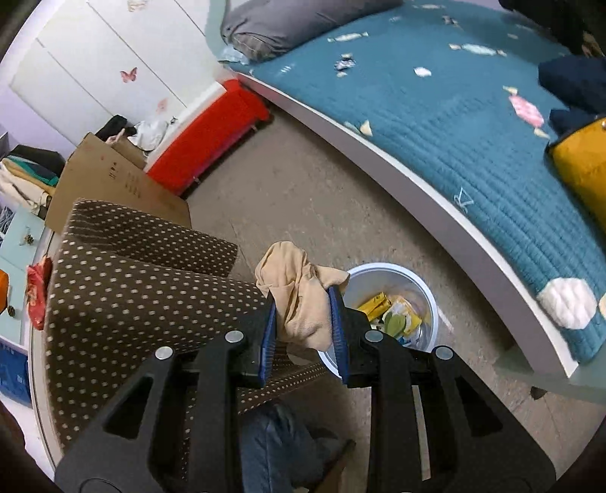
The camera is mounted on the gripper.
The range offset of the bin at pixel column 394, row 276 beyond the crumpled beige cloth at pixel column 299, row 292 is 342 mm.
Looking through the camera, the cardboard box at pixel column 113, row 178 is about 803 mm away.
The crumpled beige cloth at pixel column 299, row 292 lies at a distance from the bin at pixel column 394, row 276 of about 395 mm.
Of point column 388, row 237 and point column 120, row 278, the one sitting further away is point column 388, row 237.
